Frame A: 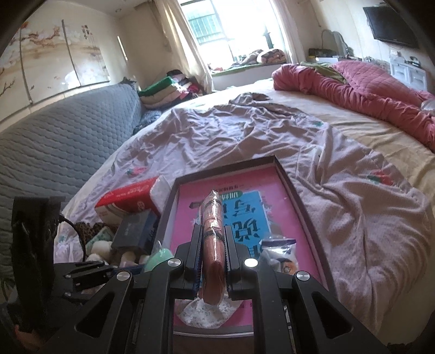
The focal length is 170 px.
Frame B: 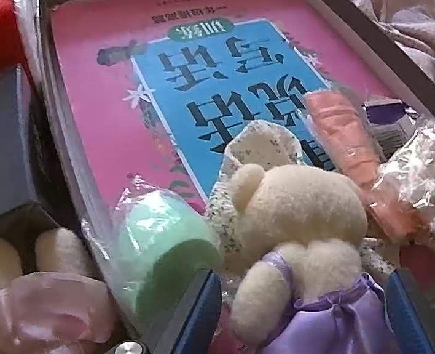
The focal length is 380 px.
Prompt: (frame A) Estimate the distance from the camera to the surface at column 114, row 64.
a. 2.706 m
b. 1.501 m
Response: b

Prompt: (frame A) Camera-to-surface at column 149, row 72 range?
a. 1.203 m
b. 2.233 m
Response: b

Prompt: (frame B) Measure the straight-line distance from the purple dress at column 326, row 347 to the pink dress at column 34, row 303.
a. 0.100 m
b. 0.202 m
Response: a

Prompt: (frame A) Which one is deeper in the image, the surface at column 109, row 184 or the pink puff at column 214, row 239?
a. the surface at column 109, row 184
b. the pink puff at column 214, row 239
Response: a

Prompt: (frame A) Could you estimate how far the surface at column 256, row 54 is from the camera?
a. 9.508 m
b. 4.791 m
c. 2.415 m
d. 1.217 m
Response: c

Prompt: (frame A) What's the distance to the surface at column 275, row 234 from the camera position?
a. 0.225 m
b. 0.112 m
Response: a

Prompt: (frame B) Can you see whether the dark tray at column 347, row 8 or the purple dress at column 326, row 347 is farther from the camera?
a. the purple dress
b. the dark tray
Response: b

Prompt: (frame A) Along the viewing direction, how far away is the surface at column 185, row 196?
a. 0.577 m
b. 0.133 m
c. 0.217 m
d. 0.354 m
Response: d

